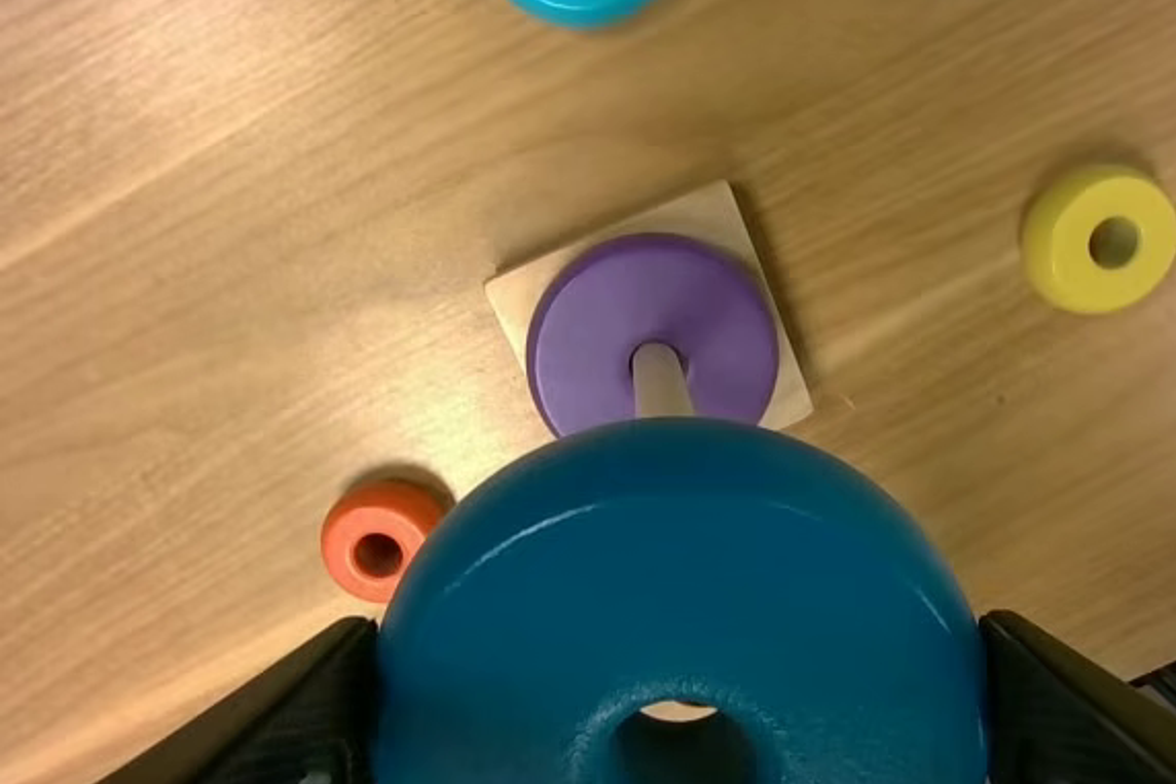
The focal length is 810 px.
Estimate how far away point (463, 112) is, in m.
0.258
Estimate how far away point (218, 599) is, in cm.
30.0
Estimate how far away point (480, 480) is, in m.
0.292
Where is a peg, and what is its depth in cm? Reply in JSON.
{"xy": [658, 383], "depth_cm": 20.5}
